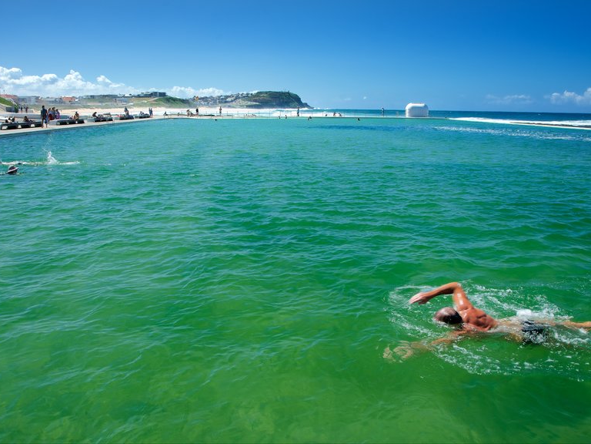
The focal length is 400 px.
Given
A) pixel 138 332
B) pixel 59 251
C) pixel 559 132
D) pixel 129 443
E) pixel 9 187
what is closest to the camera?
pixel 129 443

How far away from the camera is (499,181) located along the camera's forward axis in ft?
72.2

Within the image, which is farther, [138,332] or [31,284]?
[31,284]

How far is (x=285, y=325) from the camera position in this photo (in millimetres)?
7642

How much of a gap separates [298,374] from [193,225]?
27.4ft

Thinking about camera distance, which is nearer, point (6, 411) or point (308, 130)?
point (6, 411)

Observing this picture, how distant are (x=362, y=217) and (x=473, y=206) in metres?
5.16

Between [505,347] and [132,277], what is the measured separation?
26.3 feet

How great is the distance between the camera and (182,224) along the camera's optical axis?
13577 millimetres

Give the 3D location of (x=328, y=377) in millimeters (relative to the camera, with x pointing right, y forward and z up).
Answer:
(521, 6240, -2429)

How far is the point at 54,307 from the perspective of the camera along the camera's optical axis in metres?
8.12

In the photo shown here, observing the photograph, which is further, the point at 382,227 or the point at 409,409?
the point at 382,227

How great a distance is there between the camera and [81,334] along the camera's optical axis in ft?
23.8

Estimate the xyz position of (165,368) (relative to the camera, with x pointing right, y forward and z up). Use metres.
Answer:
(-2.10, 6.36, -2.37)

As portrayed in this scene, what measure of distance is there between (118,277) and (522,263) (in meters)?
10.2

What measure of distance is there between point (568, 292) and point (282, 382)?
697 centimetres

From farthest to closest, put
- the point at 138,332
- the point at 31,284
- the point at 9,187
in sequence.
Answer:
1. the point at 9,187
2. the point at 31,284
3. the point at 138,332

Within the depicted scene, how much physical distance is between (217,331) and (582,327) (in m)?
6.73

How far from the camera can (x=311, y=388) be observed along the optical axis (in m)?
6.01

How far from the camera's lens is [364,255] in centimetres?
1092

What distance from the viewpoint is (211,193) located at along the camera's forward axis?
1848 centimetres

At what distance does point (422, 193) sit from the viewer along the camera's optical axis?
61.5ft

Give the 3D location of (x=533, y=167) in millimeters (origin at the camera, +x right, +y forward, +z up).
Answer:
(15907, 27012, 3629)
